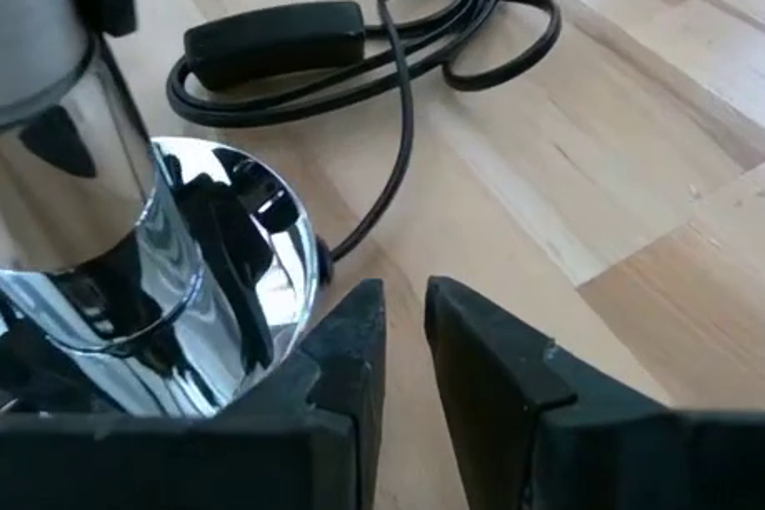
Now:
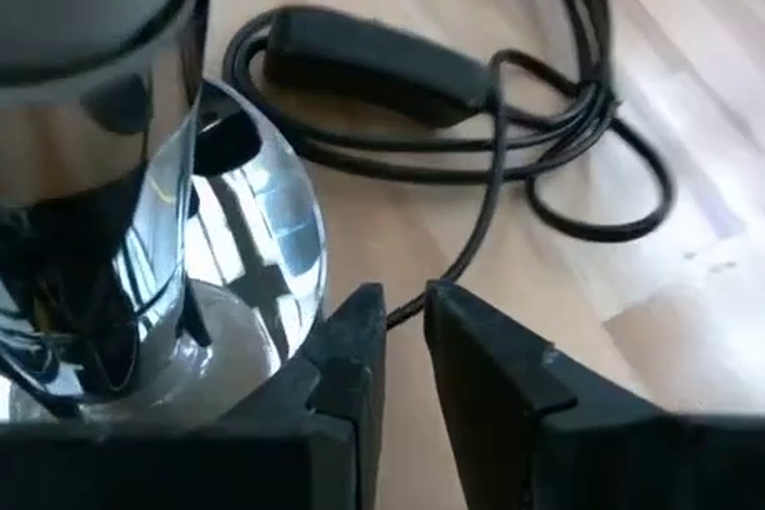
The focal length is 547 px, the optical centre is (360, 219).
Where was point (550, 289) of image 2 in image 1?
[513, 264]
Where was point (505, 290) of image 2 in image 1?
[460, 275]
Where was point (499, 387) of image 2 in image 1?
on the gripper
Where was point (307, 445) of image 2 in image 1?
on the gripper
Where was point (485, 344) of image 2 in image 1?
on the gripper
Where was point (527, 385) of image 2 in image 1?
on the gripper
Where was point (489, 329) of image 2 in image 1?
on the gripper
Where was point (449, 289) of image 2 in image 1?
on the gripper
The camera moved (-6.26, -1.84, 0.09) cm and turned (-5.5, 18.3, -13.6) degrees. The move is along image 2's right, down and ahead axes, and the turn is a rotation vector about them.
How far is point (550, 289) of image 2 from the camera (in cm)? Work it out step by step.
Same point in image 1: (513, 264)
Lens distortion: small
Corrected for the turn = (513, 264) rotated by (5.5, -18.3, 13.6) degrees = (328, 224)
Shift in x = 328 - 550 = -222 px
Pixels from centre = 328 - 360 = -32 px
Depth = (focal length × move right - pixels from centre × move ahead) / shift = (547 × (-6.26) - (-32) × 0.09) / (-222) = (-3424.22 - (-2.88)) / (-222) = -3421.34 / (-222) = 15.4 cm
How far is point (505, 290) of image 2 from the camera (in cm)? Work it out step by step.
Same point in image 1: (460, 275)
Lens distortion: small
Corrected for the turn = (460, 275) rotated by (5.5, -18.3, 13.6) degrees = (276, 223)
Shift in x = 276 - 505 = -229 px
Pixels from centre = 276 - 360 = -84 px
Depth = (focal length × move right - pixels from centre × move ahead) / shift = (547 × (-6.26) - (-84) × 0.09) / (-229) = (-3424.22 - (-7.56)) / (-229) = -3416.66 / (-229) = 14.9 cm
